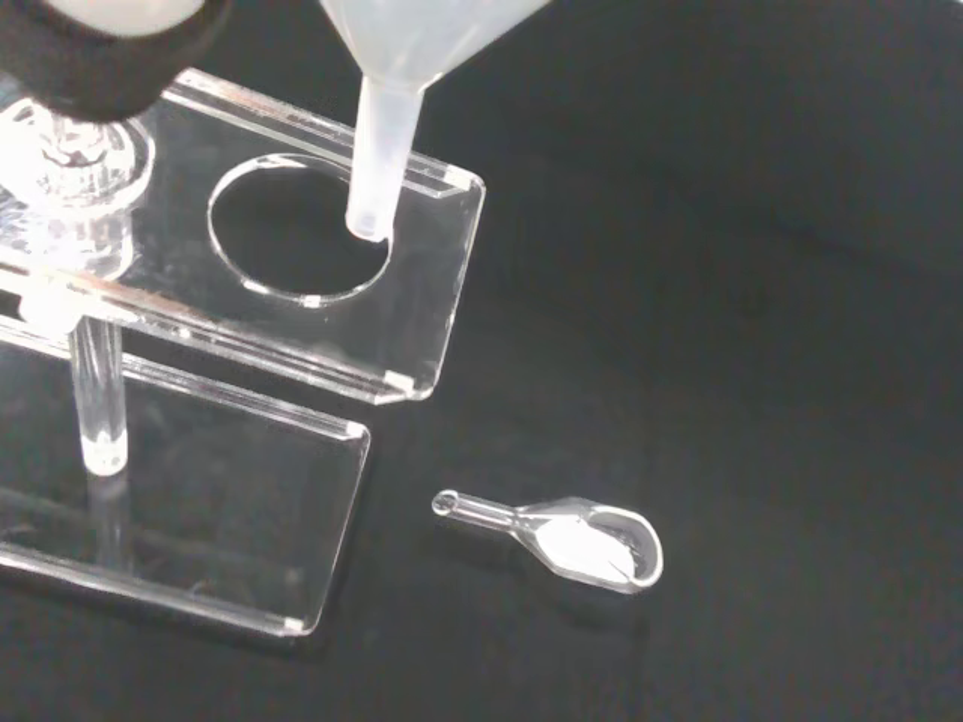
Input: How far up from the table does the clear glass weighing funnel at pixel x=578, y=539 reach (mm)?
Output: 16
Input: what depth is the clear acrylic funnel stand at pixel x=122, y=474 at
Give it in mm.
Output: 374
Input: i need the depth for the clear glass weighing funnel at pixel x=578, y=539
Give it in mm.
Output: 409
